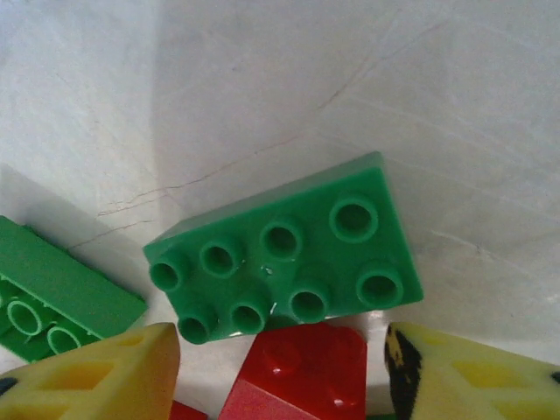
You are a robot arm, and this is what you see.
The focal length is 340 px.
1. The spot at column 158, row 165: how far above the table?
about 0 inches
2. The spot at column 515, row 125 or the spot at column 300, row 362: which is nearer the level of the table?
the spot at column 515, row 125
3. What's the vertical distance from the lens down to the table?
about 3 inches
